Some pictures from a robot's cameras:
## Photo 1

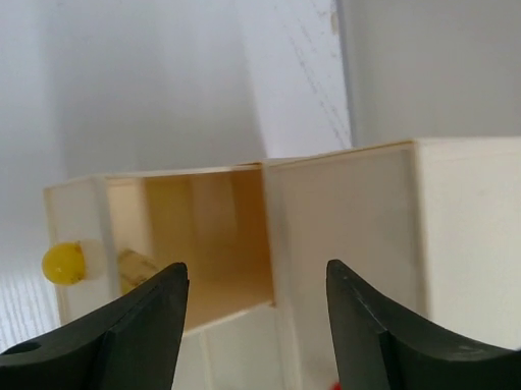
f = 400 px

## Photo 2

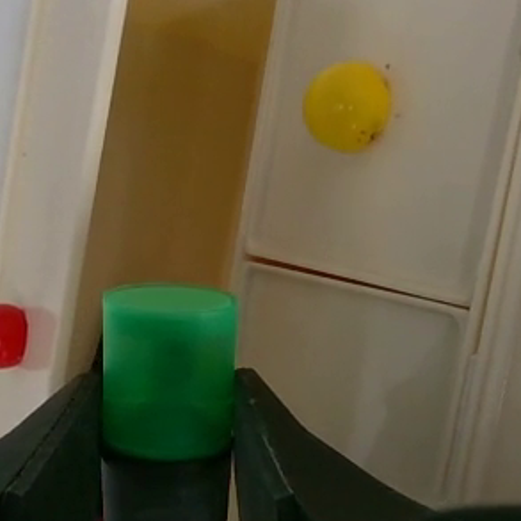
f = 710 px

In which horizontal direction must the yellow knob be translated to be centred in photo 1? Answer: Right.
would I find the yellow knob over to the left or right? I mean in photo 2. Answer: Right.
